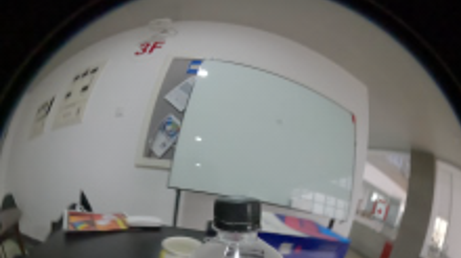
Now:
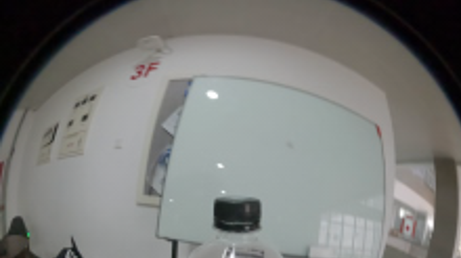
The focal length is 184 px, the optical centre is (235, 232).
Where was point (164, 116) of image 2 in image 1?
[167, 89]
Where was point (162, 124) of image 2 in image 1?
[164, 96]
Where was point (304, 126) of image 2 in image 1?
[291, 109]
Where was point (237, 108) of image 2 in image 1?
[240, 89]
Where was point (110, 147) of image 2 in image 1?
[110, 115]
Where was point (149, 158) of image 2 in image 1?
[151, 125]
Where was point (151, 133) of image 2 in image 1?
[154, 103]
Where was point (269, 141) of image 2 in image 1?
[263, 117]
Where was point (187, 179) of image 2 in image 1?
[196, 140]
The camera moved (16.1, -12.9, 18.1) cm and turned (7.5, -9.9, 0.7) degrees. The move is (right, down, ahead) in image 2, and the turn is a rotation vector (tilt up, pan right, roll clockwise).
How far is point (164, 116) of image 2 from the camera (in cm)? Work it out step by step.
Match in image 1: (167, 89)
Lens distortion: too large to triangulate
Depth: about 105.0 cm
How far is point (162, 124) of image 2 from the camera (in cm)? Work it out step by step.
Match in image 1: (164, 96)
Lens distortion: too large to triangulate
Depth: about 106.3 cm
